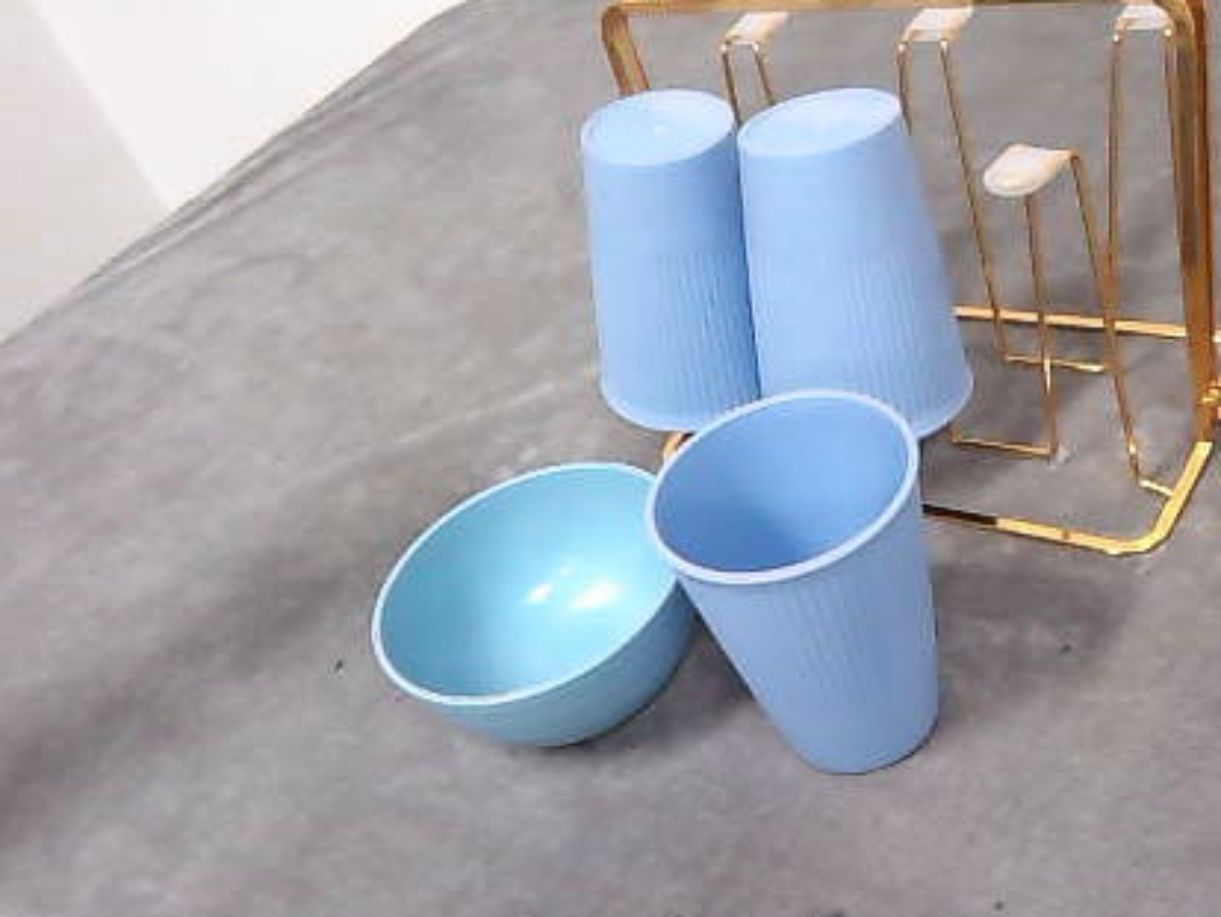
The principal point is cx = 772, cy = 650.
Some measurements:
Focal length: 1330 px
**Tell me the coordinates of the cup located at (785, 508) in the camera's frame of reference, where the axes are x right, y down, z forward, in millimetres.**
(4, -46, 427)

